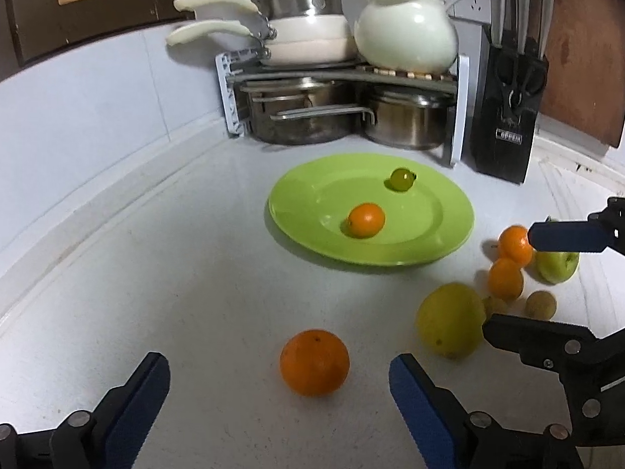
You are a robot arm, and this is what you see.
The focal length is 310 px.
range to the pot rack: 0.465 m.
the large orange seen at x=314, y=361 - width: 0.041 m.
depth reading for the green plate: 0.295 m.
